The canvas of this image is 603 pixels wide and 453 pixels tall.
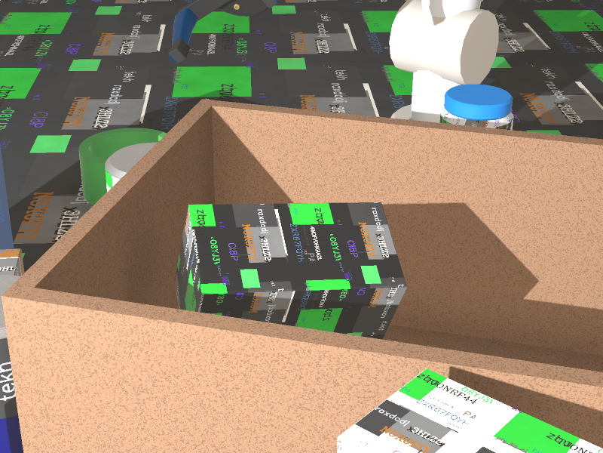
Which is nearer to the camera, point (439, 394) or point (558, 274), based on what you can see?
point (439, 394)

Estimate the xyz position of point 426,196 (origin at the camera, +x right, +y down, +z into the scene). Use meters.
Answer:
(0.092, -0.022, 0.747)

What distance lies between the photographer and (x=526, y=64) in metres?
1.404

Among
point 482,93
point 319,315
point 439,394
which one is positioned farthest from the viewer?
point 482,93

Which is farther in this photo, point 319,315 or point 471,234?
point 471,234

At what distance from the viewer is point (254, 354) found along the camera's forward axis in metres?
0.488

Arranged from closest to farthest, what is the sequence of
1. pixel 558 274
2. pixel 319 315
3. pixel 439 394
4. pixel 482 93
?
pixel 439 394 < pixel 319 315 < pixel 558 274 < pixel 482 93

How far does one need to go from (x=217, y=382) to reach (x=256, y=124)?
0.296 m

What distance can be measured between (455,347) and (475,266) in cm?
6.5

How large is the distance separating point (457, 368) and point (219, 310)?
0.584 feet

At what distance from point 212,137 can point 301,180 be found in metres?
0.074

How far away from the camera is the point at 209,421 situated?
0.514 meters

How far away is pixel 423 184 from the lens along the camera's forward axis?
0.743 m

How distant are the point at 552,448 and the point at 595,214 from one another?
0.350m

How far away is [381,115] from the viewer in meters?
1.222

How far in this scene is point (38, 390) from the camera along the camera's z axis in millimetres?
534

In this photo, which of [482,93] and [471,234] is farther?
[482,93]

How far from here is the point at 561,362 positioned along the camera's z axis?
75.9cm

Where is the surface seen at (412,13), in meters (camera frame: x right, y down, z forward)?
(0.116, -0.221, 1.065)

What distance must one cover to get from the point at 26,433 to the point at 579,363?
0.410 metres

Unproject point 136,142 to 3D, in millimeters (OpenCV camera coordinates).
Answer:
(-168, -86, 1046)

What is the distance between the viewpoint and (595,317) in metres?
0.755

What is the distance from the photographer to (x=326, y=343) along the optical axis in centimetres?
47.7
